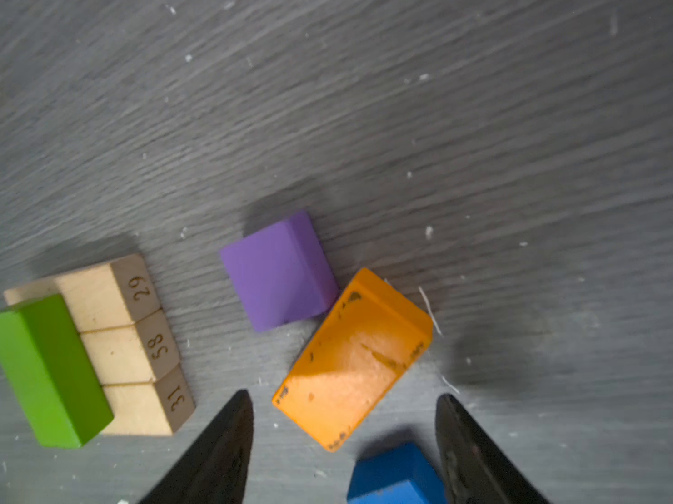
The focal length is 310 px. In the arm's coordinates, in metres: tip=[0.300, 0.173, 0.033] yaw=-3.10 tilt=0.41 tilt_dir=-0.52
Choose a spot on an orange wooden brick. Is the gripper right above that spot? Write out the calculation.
Orange wooden brick: at (373, 336)
Spot straight below the gripper: (347, 393)
Error right in the picture ≈ 0.008 m
Error up in the picture ≈ 0.022 m
Picture right, in the arm's axes = (cos(yaw), sin(yaw)) = (cos(-3.10), sin(-3.10)) = (-0.999, -0.042)
Picture up, in the arm's axes = (-sin(yaw), cos(yaw)) = (0.042, -0.999)
Move = error right * picture right + error up * picture up = 0.008 * (-0.999, -0.042) + 0.022 * (0.042, -0.999) = (-0.007, -0.022) m
Goal = tip + move = (0.300, 0.173) + (-0.007, -0.022) = (0.293, 0.151) m
Distance to move = sqrt((-0.007)^2 + (-0.022)^2) = 0.023 m
Lined up (within 0.02 m)? 0.023 >= 0.02, so no
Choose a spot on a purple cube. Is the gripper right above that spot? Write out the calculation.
Purple cube: at (282, 278)
Spot straight below the gripper: (347, 393)
Error right in the picture ≈ -0.022 m
Error up in the picture ≈ 0.036 m
Picture right, in the arm's axes = (cos(yaw), sin(yaw)) = (cos(-3.10), sin(-3.10)) = (-0.999, -0.042)
Picture up, in the arm's axes = (-sin(yaw), cos(yaw)) = (0.042, -0.999)
Move = error right * picture right + error up * picture up = -0.022 * (-0.999, -0.042) + 0.036 * (0.042, -0.999) = (0.023, -0.035) m
Goal = tip + move = (0.300, 0.173) + (0.023, -0.035) = (0.323, 0.138) m
Distance to move = sqrt(0.023^2 + (-0.035)^2) = 0.042 m
Lined up (within 0.02 m)? 0.042 >= 0.02, so no
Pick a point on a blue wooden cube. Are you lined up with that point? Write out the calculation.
Blue wooden cube: at (394, 478)
Spot straight below the gripper: (347, 393)
Error right in the picture ≈ 0.017 m
Error up in the picture ≈ -0.032 m
Picture right, in the arm's axes = (cos(yaw), sin(yaw)) = (cos(-3.10), sin(-3.10)) = (-0.999, -0.042)
Picture up, in the arm's axes = (-sin(yaw), cos(yaw)) = (0.042, -0.999)
Move = error right * picture right + error up * picture up = 0.017 * (-0.999, -0.042) + (-0.032) * (0.042, -0.999) = (-0.018, 0.031) m
Goal = tip + move = (0.300, 0.173) + (-0.018, 0.031) = (0.282, 0.204) m
Distance to move = sqrt((-0.018)^2 + 0.031^2) = 0.036 m
Lined up (within 0.02 m)? 0.036 >= 0.02, so no
